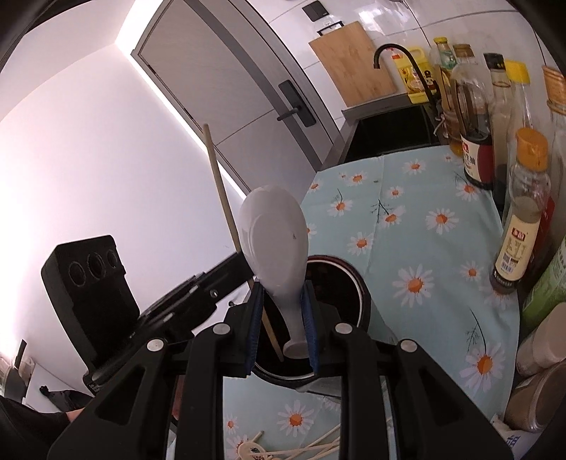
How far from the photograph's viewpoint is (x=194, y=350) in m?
0.065

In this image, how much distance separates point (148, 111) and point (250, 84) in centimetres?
77.9

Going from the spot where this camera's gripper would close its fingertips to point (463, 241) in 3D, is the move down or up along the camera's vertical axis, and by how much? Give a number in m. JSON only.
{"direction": "up", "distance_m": 0.026}

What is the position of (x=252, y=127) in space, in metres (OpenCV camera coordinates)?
(-0.174, -0.661, 1.216)

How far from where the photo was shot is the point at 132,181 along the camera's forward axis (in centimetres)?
111.1

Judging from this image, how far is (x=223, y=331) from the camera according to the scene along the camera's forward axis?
7.7cm

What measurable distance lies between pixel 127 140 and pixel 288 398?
1538mm

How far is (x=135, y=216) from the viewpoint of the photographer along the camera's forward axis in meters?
1.134

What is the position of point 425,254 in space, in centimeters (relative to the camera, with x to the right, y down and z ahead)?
(22.0, 3.1, 27.4)

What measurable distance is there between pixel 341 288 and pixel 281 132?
119.5cm

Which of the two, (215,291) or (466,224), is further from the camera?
(466,224)

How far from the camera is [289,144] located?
1.221 meters

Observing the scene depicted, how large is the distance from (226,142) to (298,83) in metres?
0.691

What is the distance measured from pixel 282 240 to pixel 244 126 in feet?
4.371

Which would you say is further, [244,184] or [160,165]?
[244,184]

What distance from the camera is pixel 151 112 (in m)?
1.150

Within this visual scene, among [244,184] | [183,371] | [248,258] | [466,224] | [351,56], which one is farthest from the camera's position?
[244,184]

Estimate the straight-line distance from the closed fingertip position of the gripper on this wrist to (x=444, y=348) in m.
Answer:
0.219

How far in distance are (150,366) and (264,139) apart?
53.58 inches

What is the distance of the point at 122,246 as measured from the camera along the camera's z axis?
1.066 m

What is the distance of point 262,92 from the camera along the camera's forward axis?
3.269 feet

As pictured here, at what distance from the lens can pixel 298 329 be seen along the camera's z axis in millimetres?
120

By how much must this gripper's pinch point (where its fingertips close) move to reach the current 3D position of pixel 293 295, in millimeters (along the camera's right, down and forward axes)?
(6, -5, -19)

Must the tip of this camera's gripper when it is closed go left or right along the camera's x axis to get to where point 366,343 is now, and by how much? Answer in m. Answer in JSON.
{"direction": "right", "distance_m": 0.031}

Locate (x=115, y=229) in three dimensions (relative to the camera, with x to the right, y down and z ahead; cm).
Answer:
(-99.5, -3.3, 103.5)

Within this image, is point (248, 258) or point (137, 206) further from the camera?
point (137, 206)

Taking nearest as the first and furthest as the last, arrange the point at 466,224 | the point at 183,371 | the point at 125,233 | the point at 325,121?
the point at 183,371
the point at 466,224
the point at 325,121
the point at 125,233
